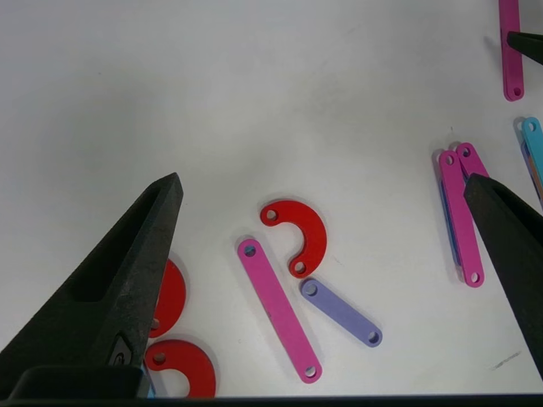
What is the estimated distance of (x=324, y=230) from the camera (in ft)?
1.03

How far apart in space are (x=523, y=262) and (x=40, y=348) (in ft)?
0.36

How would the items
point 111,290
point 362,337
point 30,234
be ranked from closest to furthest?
point 111,290 < point 30,234 < point 362,337

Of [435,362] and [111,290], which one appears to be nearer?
[111,290]

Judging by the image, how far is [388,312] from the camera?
1.061ft

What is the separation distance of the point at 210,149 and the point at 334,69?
0.14 metres

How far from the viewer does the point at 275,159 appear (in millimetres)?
317

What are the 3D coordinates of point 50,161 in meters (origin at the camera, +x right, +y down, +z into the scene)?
(-0.170, -0.033, 0.294)

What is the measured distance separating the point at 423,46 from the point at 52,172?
346mm

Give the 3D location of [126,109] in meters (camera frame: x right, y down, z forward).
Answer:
(-0.117, -0.076, 0.304)

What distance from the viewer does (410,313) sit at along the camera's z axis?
0.33 metres

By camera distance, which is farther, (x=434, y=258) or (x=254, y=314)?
(x=434, y=258)

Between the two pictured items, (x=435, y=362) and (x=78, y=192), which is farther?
(x=435, y=362)

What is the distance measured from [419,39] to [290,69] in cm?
13.5

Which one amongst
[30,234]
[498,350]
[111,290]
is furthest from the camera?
[498,350]

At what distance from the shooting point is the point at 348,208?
323 mm

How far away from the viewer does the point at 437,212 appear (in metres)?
0.34

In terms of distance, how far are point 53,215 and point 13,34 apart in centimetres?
14.5

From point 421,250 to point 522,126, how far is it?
165 millimetres

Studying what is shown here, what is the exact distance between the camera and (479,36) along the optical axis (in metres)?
0.35

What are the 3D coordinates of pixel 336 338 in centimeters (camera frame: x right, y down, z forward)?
(5.8, 11.8, 31.6)

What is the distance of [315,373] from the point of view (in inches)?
12.01

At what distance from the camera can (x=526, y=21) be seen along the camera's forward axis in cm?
36.1
